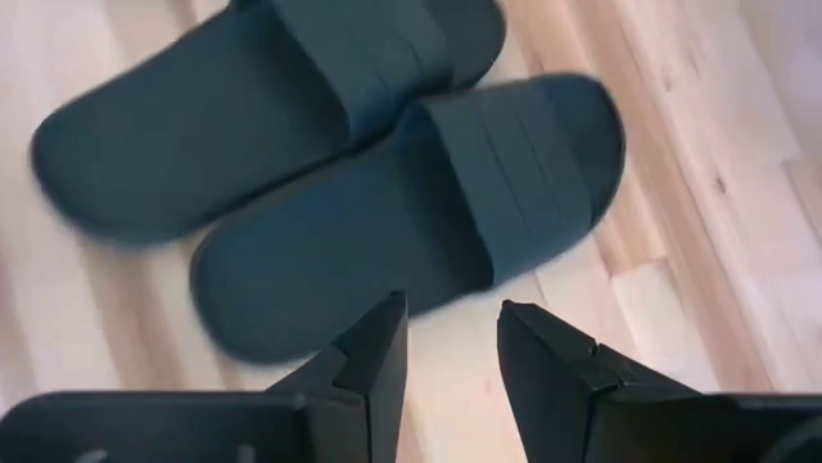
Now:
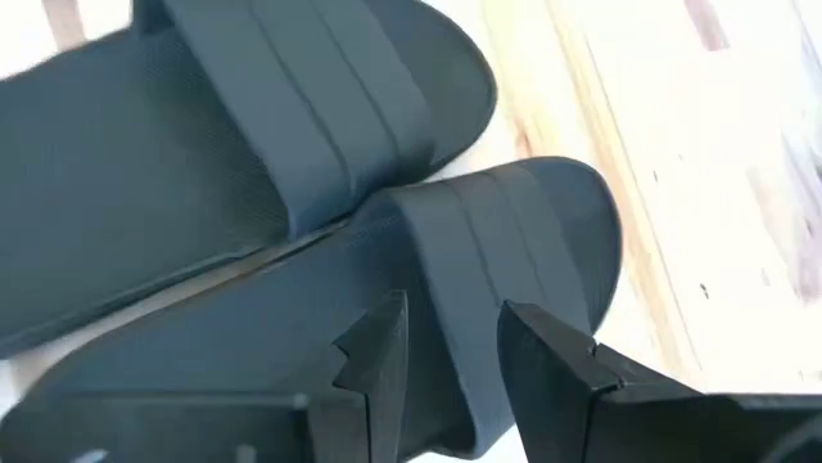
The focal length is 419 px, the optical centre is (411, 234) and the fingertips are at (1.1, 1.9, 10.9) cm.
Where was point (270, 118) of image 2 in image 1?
[333, 55]
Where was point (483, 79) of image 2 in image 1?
[494, 14]
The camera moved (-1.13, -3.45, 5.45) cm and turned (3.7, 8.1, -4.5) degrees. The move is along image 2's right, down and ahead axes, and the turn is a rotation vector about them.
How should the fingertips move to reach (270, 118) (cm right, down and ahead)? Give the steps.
In image 1: (333, 55)
Lens distortion: small
Corrected for the turn = (333, 55) rotated by (-3.7, -8.1, 4.5) degrees = (286, 73)
Parallax in y = 73 - 118 = -45 px
Pixels from centre = 73 - 234 = -161 px
Depth = (focal length * move down - pixels from centre * move ahead) / parallax = (419 * (-3.45) - (-161) * 5.45) / (-45) = (-1445.55 - (-877.45)) / (-45) = -568.1 / (-45) = 12.6 cm
Right of the camera = (x - centre x) * depth / focal length = (270 - 411) * 12.6 / 419 = -4.2 cm
Down from the camera = (y - centre y) * depth / focal length = (118 - 234) * 12.6 / 419 = -3.5 cm
Offset = (right, down, depth) - fingertips = (-4.2, -3.5, 12.6) - (1.1, 1.9, 10.9) = (-5.3, -5.4, 1.7) cm
Between the fingers? no
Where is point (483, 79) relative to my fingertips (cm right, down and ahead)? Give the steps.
In image 1: (494, 14)
Lens distortion: small
Corrected for the turn = (494, 14) rotated by (-3.7, -8.1, 4.5) degrees = (447, 56)
Parallax in x = 447 - 483 = -36 px
Pixels from centre = 447 - 411 = 36 px
Depth = (focal length * move right - pixels from centre * move ahead) / parallax = (419 * (-1.13) - 36 * 5.45) / (-36) = (-473.47 - 196.2) / (-36) = -669.67 / (-36) = 18.6 cm
Right of the camera = (x - centre x) * depth / focal length = (483 - 411) * 18.6 / 419 = 3.2 cm
Down from the camera = (y - centre y) * depth / focal length = (79 - 234) * 18.6 / 419 = -6.9 cm
Offset = (right, down, depth) - fingertips = (3.2, -6.9, 18.6) - (1.1, 1.9, 10.9) = (2.1, -8.8, 7.7) cm
Between the fingers? no
